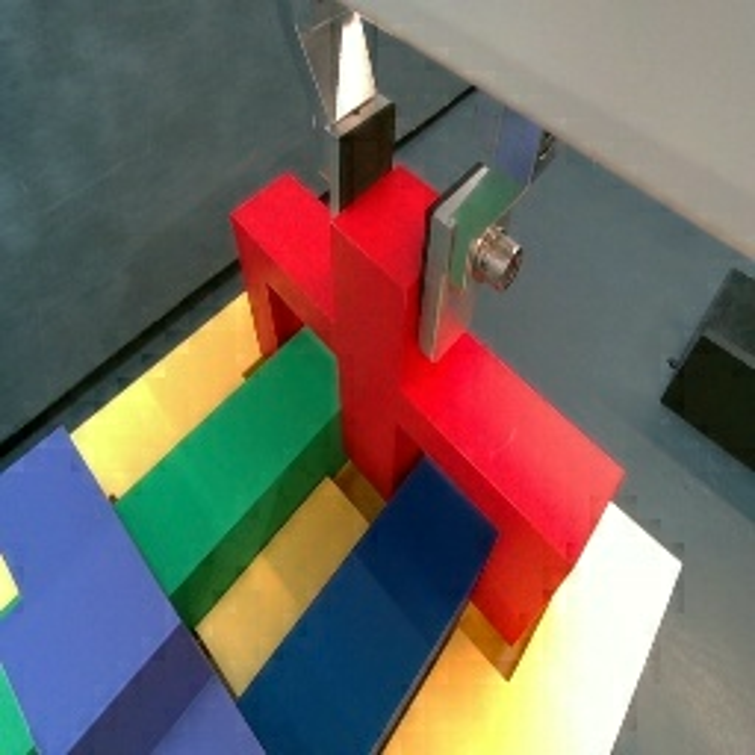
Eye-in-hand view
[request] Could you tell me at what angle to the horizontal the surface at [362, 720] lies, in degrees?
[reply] approx. 3°
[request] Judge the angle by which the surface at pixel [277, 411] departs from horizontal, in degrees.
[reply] approx. 1°
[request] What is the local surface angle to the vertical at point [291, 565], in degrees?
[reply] approx. 89°
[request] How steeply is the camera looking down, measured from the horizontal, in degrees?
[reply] approx. 50°
